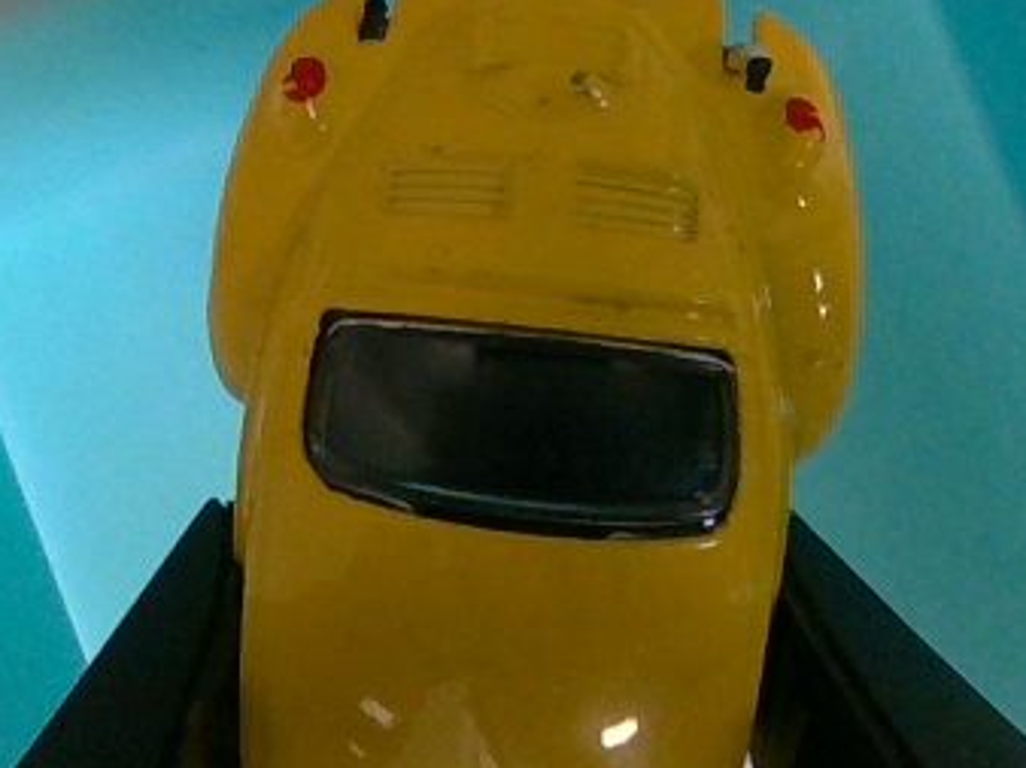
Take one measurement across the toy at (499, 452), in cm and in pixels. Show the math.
True span ≈ 3.6 cm
Edges: (244, 452), (799, 452)
Apparent span = 799 − 244 = 555 px
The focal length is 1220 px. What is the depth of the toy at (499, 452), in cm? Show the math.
Distance = focal length × true span ÷ apparent span = 1220 × 3.6 ÷ 555 = 7.9 cm
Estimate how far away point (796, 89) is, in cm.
8.3
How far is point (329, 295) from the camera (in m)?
0.077
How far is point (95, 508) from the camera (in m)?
0.284
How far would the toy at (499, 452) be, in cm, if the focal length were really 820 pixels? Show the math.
Distance = focal length × true span ÷ apparent span = 820 × 3.6 ÷ 555 = 5.3 cm
